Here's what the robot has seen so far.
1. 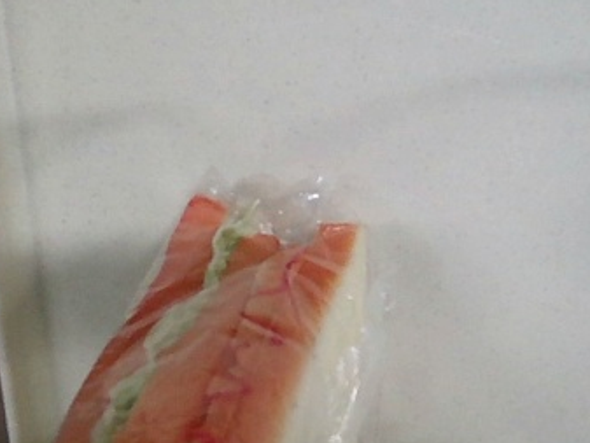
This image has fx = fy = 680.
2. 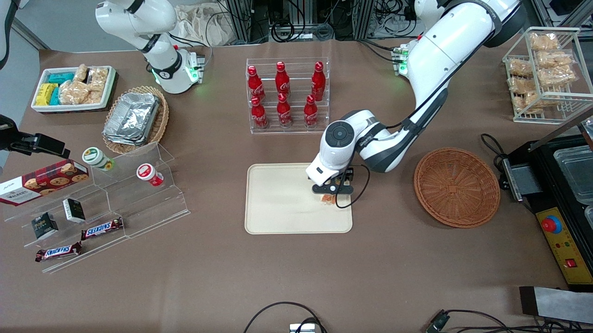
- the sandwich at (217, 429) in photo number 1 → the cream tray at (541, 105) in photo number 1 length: 136 millimeters
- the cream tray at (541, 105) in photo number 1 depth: 200 millimeters
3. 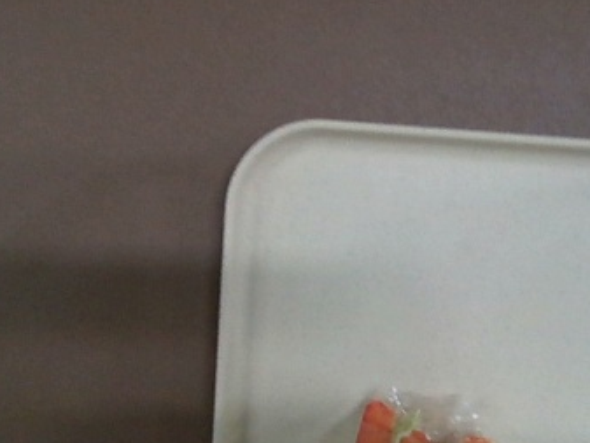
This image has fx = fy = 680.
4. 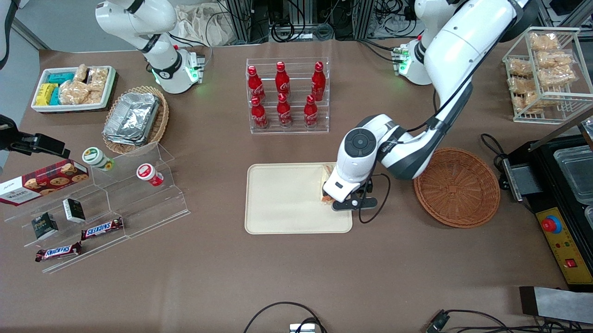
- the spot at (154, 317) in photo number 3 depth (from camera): 270 millimeters
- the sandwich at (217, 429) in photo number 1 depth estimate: 124 millimeters
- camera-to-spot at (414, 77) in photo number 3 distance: 262 millimeters
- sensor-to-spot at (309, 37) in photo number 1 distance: 199 millimeters
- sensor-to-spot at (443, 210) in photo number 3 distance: 261 millimeters
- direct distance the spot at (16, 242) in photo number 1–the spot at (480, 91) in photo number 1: 144 millimeters
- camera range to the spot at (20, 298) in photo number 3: 272 millimeters
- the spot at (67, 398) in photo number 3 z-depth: 273 millimeters
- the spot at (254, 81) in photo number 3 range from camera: 265 millimeters
